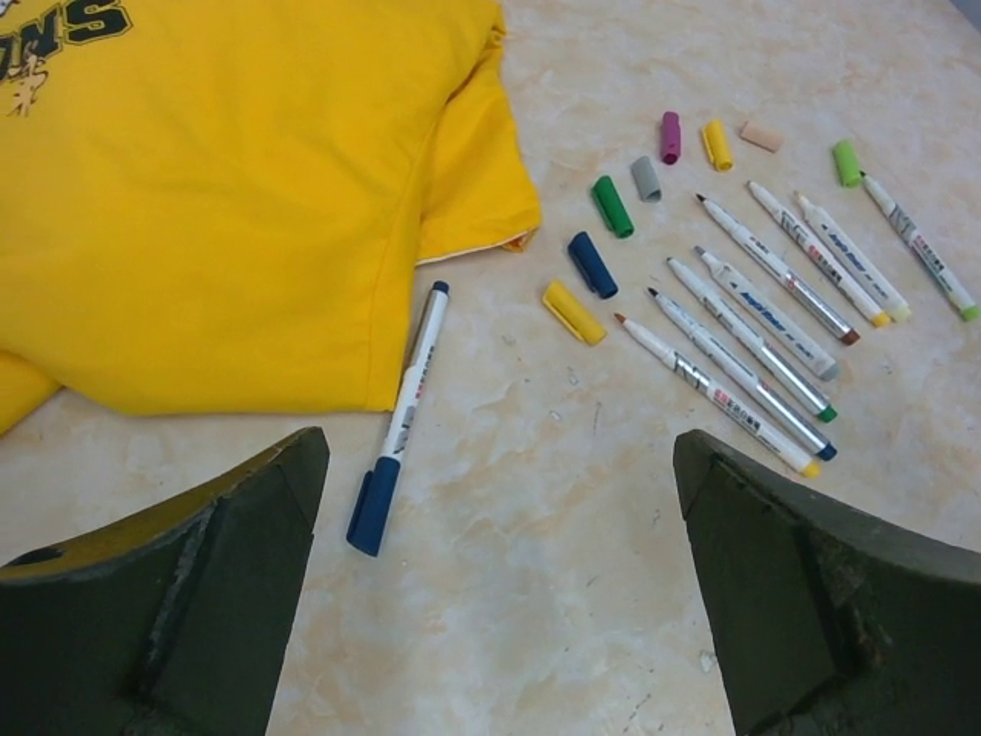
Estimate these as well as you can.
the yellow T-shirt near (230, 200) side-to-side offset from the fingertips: Left 119 mm
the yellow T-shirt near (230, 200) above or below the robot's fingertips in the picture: Above
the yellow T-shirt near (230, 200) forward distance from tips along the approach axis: 141 mm
